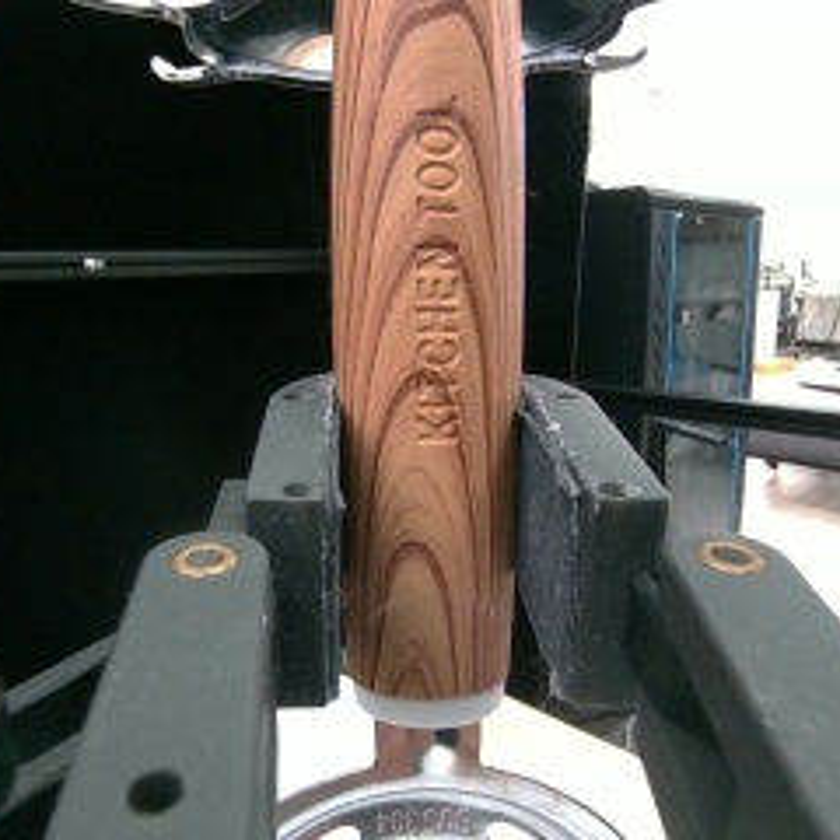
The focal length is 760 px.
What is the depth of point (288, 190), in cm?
132.1
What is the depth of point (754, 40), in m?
4.253
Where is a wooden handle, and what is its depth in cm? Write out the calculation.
Pixel: (425, 148)
Edges: (337, 350), (519, 350)
Apparent size = 519 - 337 = 182 px
True size ≈ 2.4 cm
Distance = focal length · true size / apparent size = 760 · 2.4 / 182 = 10.0 cm
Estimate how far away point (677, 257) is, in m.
1.562
